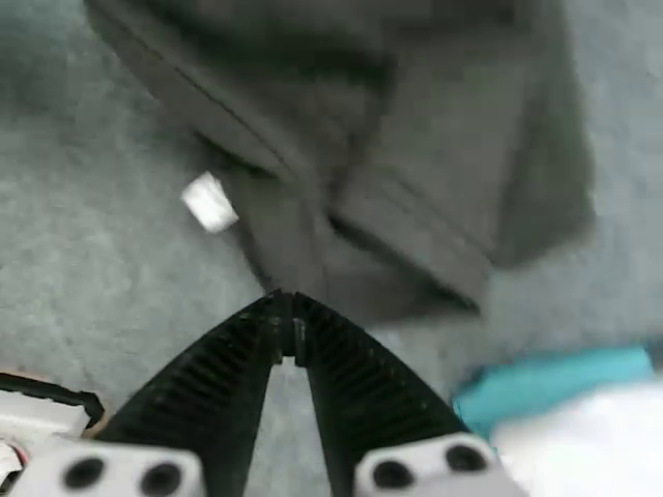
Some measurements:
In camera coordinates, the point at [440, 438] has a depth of 8.2 centimetres.
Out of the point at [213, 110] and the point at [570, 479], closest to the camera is the point at [213, 110].
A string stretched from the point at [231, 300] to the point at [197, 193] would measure 5.6 centimetres.
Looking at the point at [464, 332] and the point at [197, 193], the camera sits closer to the point at [197, 193].
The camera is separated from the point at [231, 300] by 22.3 centimetres.
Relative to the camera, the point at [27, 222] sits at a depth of 20.3 centimetres.
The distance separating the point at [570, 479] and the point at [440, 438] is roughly 17.6 centimetres.
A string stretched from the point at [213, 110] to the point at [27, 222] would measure 9.7 centimetres.
